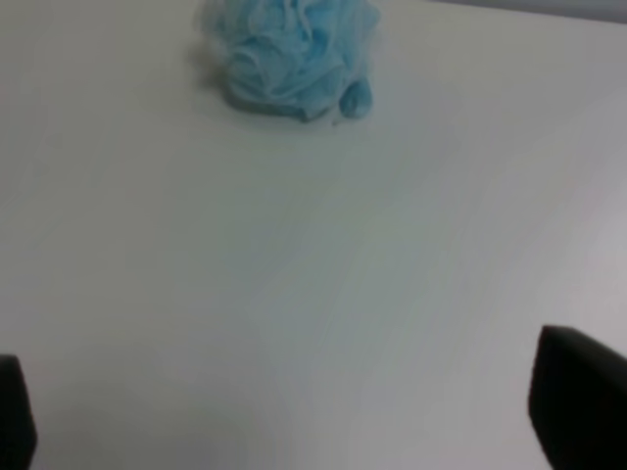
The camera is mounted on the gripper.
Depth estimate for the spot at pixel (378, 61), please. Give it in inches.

22.7

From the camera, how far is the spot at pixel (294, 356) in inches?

15.7

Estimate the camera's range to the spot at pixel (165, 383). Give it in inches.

15.3

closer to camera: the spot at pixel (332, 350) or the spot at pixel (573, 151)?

spot at pixel (332, 350)

